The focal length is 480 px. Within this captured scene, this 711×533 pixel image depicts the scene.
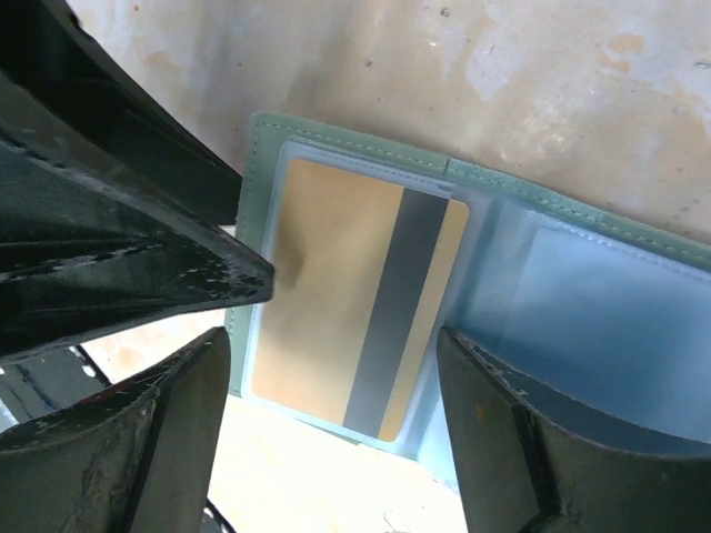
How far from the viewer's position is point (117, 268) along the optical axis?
0.425 feet

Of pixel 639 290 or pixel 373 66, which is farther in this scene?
pixel 373 66

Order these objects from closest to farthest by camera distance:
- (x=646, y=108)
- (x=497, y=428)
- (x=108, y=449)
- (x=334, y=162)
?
(x=108, y=449)
(x=497, y=428)
(x=646, y=108)
(x=334, y=162)

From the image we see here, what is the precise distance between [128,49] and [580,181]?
0.590ft

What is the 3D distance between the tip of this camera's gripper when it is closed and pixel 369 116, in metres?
0.069

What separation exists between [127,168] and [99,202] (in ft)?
0.039

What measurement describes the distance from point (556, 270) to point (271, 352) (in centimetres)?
9.5

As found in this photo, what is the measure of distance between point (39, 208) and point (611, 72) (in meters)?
0.141

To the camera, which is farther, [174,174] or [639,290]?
[174,174]

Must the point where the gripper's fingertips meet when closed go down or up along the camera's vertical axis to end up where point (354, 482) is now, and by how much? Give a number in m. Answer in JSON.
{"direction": "down", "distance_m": 0.067}

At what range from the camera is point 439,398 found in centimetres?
15.5

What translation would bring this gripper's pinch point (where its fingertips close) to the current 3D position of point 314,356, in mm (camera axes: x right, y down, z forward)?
(-7, 9, 13)

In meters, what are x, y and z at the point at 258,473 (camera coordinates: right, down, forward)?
(-0.046, 0.098, 0.226)

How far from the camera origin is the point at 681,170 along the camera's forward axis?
0.371 feet

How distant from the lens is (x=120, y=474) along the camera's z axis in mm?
72

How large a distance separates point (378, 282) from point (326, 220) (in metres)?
0.025

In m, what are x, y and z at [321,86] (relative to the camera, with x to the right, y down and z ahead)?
(-0.011, -0.058, 0.154)

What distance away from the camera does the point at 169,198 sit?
0.123 metres

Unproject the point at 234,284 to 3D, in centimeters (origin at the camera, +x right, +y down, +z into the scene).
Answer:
(-3.6, 0.5, 14.2)

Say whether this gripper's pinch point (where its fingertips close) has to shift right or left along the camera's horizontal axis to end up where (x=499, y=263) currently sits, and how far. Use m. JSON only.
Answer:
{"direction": "right", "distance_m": 0.047}

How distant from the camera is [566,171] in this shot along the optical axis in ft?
0.412

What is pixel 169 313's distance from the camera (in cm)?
13.8

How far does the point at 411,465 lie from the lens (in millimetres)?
177

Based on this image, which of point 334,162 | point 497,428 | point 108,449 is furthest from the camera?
point 334,162

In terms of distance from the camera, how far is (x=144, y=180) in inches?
4.63

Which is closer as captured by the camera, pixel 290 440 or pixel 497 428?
pixel 497 428

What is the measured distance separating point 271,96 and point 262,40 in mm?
18
